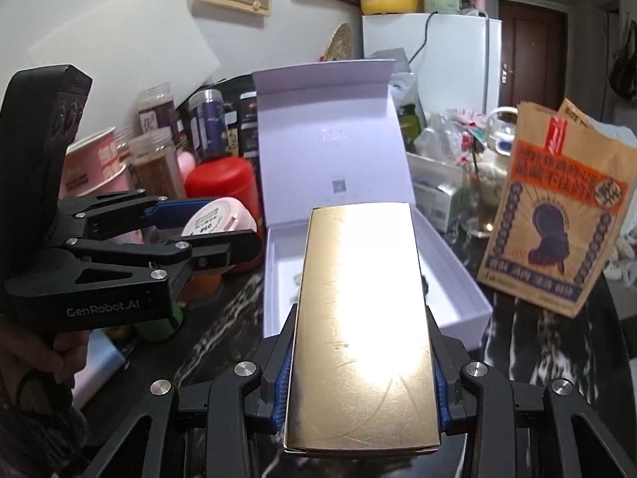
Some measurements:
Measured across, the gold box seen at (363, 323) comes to four centimetres.
